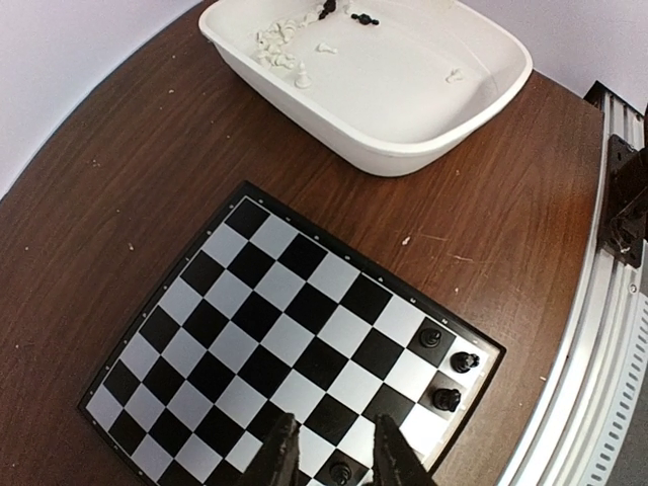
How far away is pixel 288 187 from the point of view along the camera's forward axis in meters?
0.326

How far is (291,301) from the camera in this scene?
27.1cm

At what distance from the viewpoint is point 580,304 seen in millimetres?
280

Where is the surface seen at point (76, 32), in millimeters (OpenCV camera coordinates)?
(-390, -333, 340)

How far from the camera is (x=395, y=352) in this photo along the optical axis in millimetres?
255

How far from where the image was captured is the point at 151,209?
1.055 ft

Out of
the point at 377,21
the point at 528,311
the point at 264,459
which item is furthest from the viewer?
the point at 377,21

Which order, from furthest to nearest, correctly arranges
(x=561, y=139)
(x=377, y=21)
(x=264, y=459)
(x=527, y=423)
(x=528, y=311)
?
(x=377, y=21), (x=561, y=139), (x=528, y=311), (x=527, y=423), (x=264, y=459)

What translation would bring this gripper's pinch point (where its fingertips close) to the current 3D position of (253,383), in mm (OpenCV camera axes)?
(-63, 48, 154)

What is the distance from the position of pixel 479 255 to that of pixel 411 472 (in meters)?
0.270

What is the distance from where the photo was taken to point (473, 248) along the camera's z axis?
30.2cm

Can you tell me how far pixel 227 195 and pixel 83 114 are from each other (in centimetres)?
30.9

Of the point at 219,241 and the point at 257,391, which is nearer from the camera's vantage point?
the point at 257,391

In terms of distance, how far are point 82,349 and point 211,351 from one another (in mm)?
154

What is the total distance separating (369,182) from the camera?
0.328 meters

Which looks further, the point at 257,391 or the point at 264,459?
the point at 257,391

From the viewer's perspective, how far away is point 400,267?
11.67 inches

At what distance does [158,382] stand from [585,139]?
1.847 ft

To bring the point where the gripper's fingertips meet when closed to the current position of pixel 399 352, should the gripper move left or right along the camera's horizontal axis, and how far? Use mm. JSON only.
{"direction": "right", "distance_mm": 50}

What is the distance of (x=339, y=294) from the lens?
0.272m

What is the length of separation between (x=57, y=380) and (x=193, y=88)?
38.3 centimetres

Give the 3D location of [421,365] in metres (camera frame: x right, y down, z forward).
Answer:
(0.069, 0.088, 0.251)

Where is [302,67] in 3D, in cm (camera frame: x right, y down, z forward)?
(-3.8, -22.9, 37.8)

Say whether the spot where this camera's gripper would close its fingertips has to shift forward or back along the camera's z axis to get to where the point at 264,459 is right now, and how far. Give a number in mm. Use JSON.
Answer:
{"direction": "back", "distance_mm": 25}

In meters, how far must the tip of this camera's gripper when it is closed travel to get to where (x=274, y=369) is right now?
0.169

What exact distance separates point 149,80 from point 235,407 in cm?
44.2

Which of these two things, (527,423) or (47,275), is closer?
(527,423)
